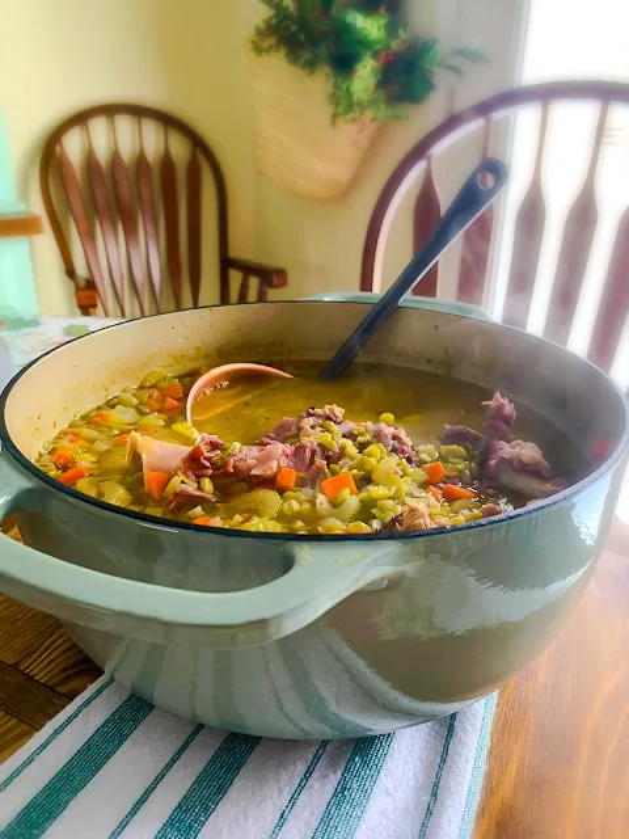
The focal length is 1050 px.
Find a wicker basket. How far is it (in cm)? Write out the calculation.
Location: (302, 131)
Endpoints: (250, 51), (341, 193)
Apparent size = sqrt((341 - 250)^2 + (193 - 51)^2) = 169 px
Real size ≈ 26.2 cm
Depth = focal length * real size / apparent size = 1050 * 26.2 / 169 = 162.8 cm
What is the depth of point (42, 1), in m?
1.670
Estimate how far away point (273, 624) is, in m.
0.478
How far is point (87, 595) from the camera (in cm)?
48.5
